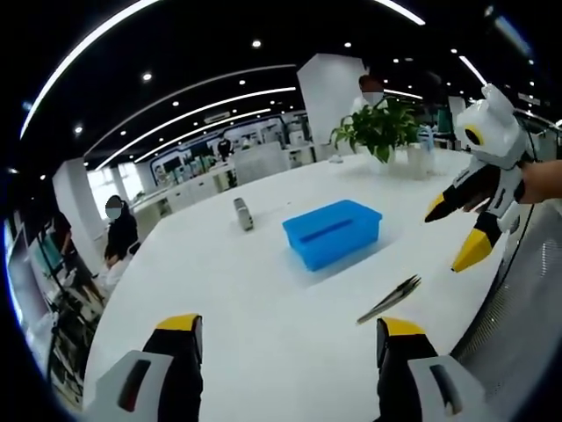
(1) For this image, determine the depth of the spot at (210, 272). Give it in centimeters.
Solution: 37.9 centimeters.
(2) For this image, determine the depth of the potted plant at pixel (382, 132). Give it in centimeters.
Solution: 58.3 centimeters.
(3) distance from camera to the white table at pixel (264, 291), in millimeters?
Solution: 296 millimeters.
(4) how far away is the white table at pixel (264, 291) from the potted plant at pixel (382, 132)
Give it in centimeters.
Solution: 68.3 centimeters.
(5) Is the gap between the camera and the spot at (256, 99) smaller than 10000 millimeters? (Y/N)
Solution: Y.
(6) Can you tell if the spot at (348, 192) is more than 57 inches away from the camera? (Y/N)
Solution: N.
